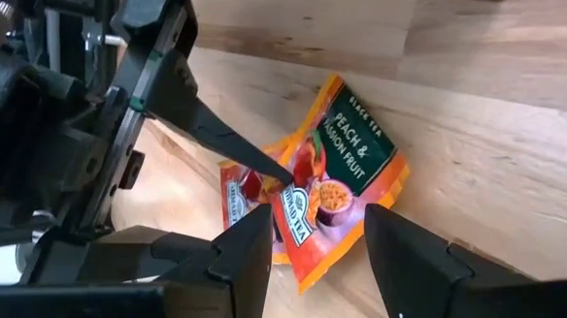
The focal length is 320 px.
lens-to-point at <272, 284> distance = 175 millimeters.
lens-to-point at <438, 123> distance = 100 millimeters.
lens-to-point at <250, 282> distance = 72 millimeters.
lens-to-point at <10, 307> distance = 35 millimeters.
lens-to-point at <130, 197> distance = 421 millimeters.
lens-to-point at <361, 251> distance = 126 millimeters.
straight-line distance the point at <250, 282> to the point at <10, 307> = 45 millimeters.
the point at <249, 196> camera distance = 183 millimeters.
